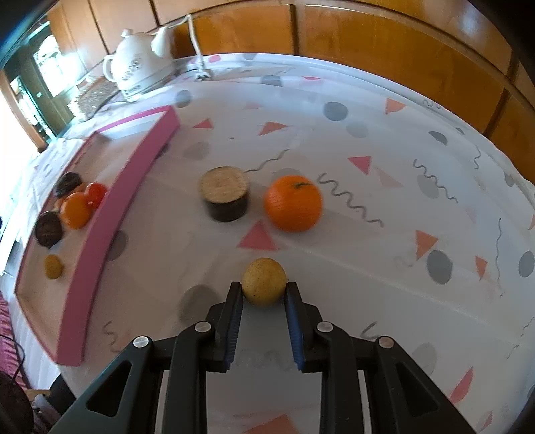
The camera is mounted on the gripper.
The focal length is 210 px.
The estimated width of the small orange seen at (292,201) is 3.8 cm.
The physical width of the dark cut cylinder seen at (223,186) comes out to 3.3 cm.
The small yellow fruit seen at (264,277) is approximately 2.5 cm in width.
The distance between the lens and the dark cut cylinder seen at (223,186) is 14.0 cm.
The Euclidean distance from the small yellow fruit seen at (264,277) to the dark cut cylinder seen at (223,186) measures 7.1 cm.
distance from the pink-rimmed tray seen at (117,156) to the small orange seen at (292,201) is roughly 24.9 cm
